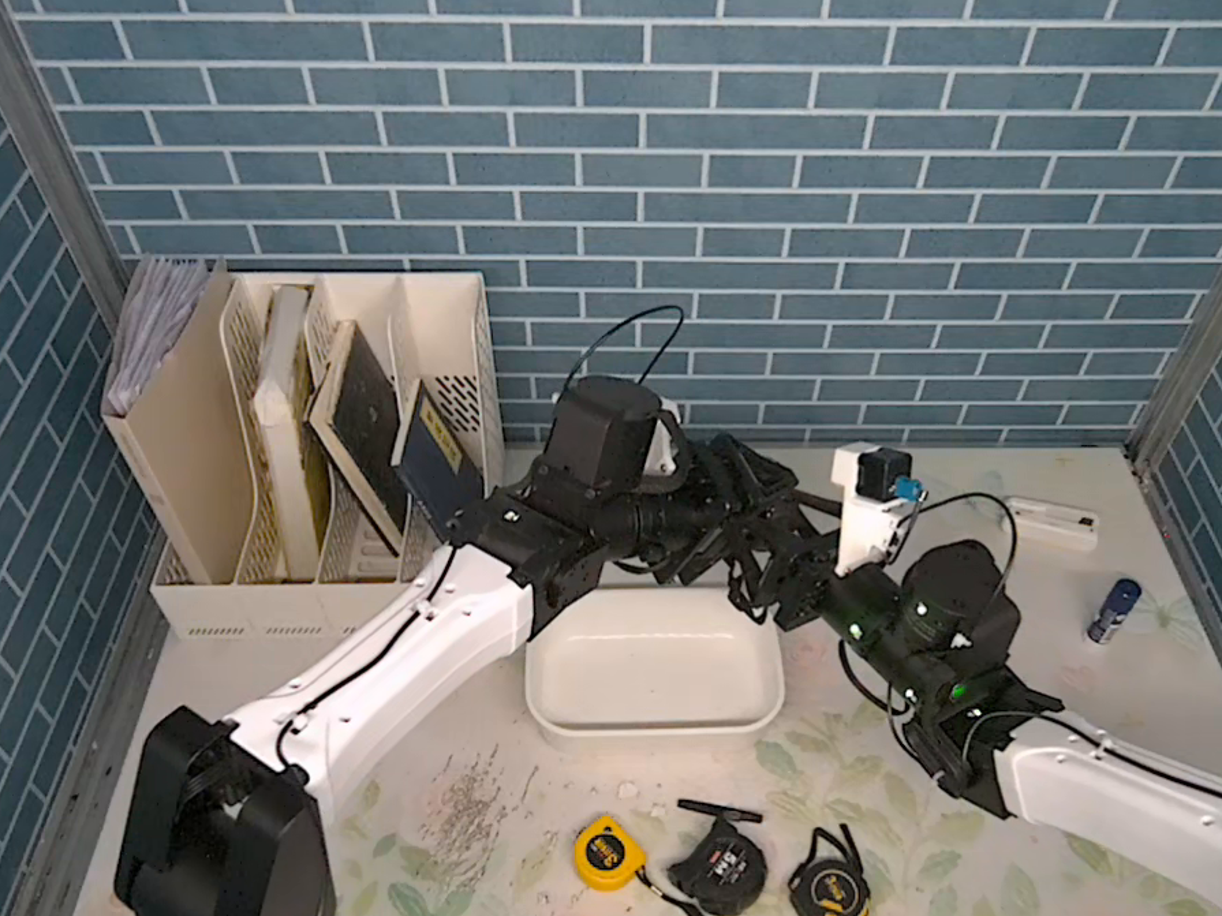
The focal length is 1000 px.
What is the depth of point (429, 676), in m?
0.541
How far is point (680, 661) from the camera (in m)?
1.040
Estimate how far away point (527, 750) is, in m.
0.971
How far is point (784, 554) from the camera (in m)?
0.722
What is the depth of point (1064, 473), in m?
1.237
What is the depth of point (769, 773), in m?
0.964
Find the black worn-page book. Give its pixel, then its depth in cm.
(352, 419), 100.4 cm
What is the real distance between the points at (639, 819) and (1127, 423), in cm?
80.1
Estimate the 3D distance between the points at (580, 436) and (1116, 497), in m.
0.847
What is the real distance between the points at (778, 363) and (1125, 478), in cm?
45.4
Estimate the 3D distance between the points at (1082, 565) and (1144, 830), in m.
0.653
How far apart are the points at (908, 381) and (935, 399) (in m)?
0.042
